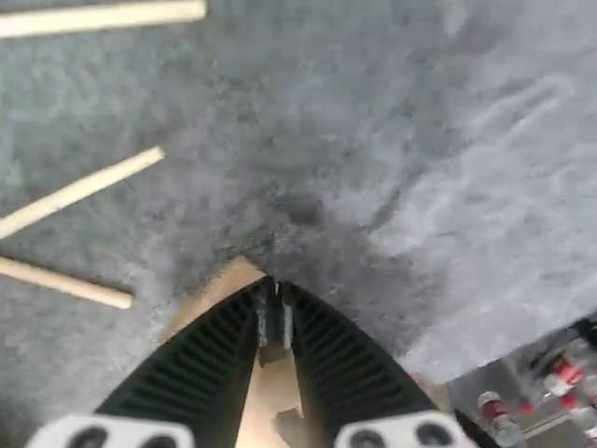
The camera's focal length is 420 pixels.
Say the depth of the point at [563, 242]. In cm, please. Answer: The distance between the camera and the point at [563, 242] comes out to 16.3 centimetres.
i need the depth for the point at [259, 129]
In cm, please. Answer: The camera sees the point at [259, 129] at a depth of 14.3 centimetres.
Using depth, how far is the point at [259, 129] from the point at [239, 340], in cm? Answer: The straight-line distance between the point at [259, 129] and the point at [239, 340] is 7.2 centimetres.
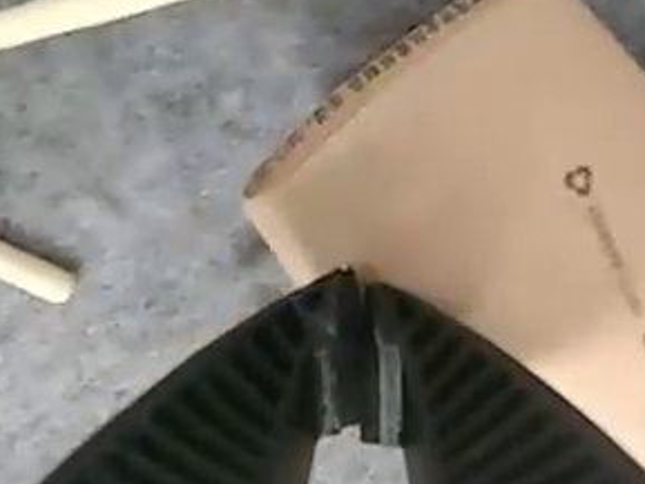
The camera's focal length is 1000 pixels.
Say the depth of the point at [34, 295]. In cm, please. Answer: The distance between the camera and the point at [34, 295] comes out to 18.3 centimetres.
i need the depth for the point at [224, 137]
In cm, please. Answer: The camera sees the point at [224, 137] at a depth of 16.9 centimetres.
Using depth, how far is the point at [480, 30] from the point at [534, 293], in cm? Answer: The straight-line distance between the point at [480, 30] and the point at [534, 293] is 3.9 centimetres.
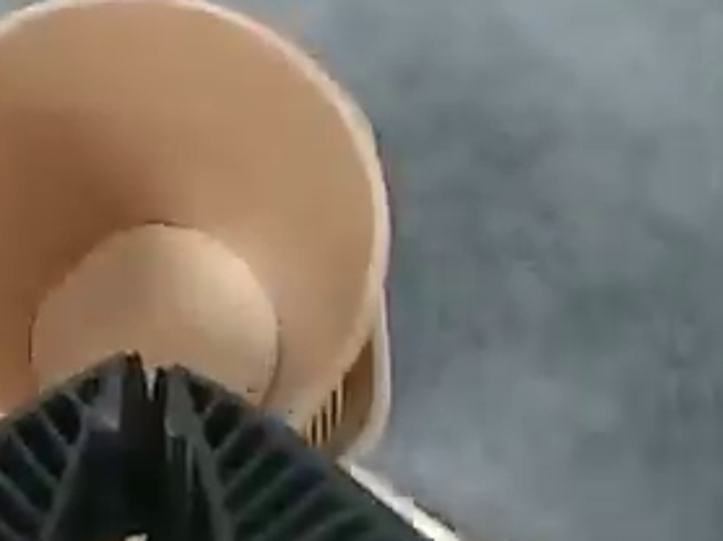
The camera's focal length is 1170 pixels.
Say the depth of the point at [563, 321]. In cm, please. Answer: The distance between the camera and the point at [563, 321] comes out to 37.9 centimetres.
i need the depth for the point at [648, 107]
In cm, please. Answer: The camera sees the point at [648, 107] at a depth of 41.1 centimetres.
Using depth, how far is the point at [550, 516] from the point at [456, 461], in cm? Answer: The straight-line distance between the point at [550, 516] and the point at [456, 461] is 3.1 centimetres.
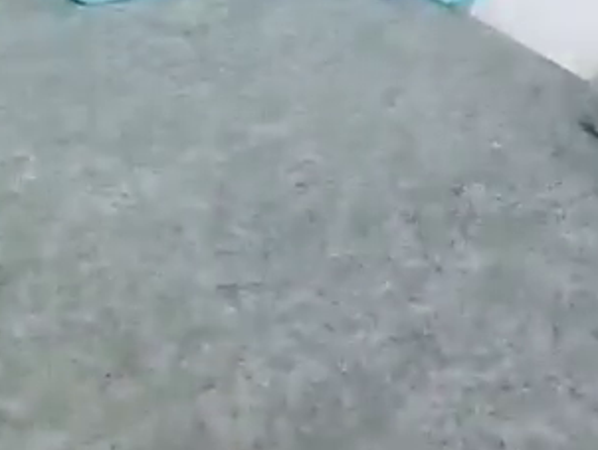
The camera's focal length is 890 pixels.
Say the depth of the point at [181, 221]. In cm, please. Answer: The distance between the camera and the point at [181, 221] comes out to 33.2 centimetres.
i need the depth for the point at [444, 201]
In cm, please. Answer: The camera sees the point at [444, 201] at a depth of 36.3 centimetres.
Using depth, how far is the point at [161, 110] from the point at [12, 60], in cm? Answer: The straight-line distance between the point at [161, 110] and the point at [12, 60] is 7.3 centimetres.
